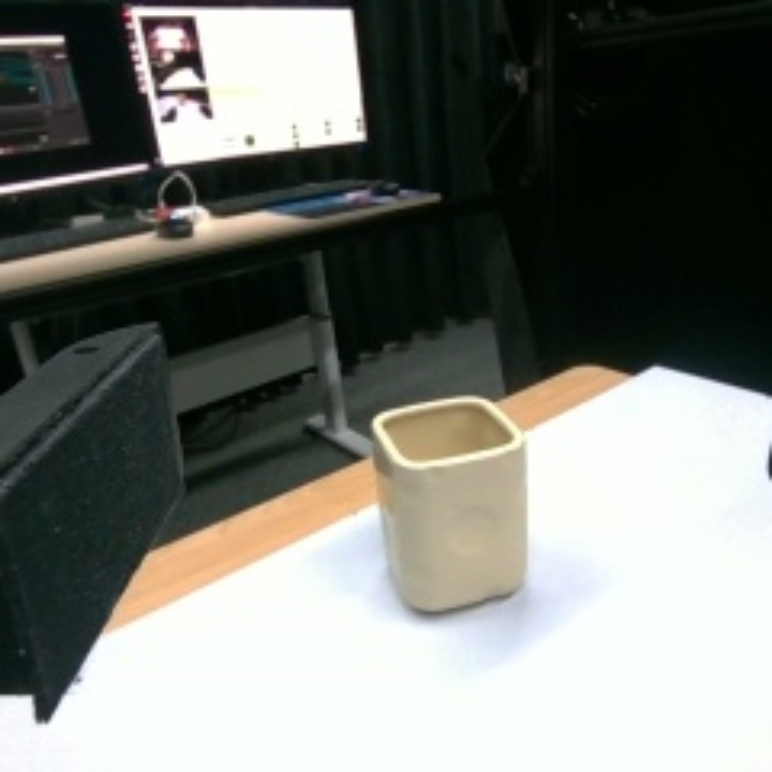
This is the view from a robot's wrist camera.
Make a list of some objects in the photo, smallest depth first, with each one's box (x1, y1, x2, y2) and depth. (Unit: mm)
beige square cup: [373, 396, 528, 611]; 388 mm
computer monitor: [122, 0, 367, 167]; 1667 mm
black keyboard: [203, 180, 376, 216]; 1804 mm

